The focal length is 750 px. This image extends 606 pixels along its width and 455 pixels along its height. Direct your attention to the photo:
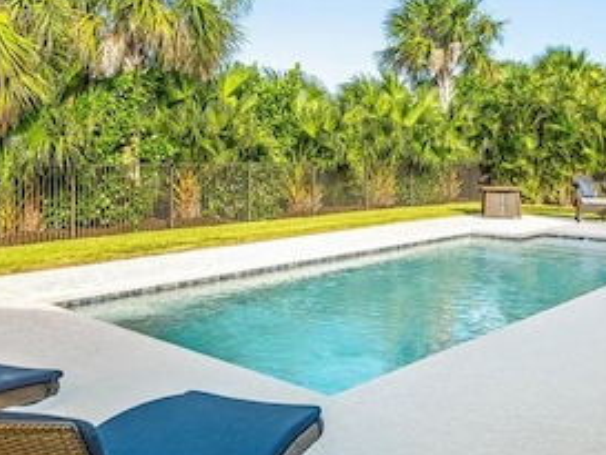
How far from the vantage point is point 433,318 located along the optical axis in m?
8.57

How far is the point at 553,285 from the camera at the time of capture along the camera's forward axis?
10.5 m

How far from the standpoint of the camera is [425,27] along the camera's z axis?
32.1m

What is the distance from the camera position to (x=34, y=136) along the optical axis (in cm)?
1220

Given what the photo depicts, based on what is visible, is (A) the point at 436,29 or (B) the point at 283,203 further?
(A) the point at 436,29

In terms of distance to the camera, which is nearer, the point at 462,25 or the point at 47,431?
the point at 47,431

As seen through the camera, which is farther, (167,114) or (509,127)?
(509,127)

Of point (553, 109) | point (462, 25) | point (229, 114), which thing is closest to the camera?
point (229, 114)

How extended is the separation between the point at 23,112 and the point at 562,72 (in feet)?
48.3

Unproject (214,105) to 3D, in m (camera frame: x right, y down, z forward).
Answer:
(-1.83, -2.54, 15.22)

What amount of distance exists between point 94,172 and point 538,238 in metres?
8.50

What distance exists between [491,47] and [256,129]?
783 inches

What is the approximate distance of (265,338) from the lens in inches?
299

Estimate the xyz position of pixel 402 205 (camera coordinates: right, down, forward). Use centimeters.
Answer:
(269, -65, 2009)

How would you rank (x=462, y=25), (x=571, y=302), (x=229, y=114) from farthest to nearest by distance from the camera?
(x=462, y=25) → (x=229, y=114) → (x=571, y=302)

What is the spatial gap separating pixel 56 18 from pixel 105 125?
6.78 feet

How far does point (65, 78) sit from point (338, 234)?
5.82 m

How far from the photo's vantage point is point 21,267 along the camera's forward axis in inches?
395

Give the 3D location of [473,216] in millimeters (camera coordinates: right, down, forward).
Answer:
(4151, -315, 18152)

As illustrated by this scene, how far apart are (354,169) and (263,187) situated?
3.12 meters

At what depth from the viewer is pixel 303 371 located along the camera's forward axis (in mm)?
6585

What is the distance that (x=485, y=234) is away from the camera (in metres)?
14.6

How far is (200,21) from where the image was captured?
47.4 feet
